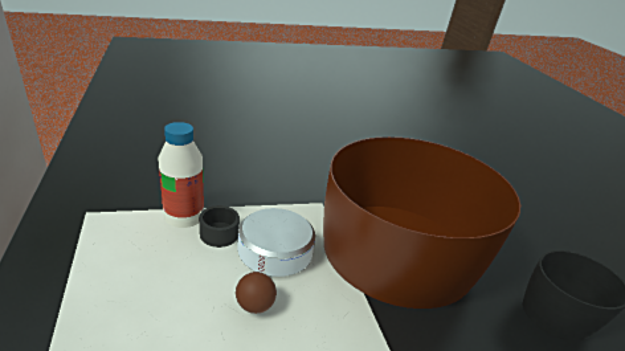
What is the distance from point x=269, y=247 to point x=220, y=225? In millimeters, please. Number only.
95
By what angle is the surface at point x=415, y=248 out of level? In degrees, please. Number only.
89
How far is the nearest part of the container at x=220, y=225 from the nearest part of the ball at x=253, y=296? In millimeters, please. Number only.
74
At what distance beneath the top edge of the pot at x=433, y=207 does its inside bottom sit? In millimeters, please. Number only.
99
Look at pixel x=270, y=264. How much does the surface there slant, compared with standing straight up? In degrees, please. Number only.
1
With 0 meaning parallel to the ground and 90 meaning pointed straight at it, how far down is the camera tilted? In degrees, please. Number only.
31
